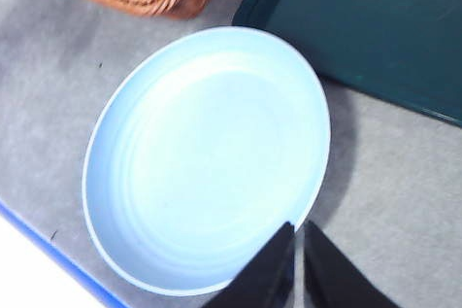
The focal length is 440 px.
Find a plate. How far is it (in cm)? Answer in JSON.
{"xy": [207, 160], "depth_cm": 33.4}
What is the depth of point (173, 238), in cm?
32.0
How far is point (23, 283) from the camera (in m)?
0.35
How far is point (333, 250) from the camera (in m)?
0.10
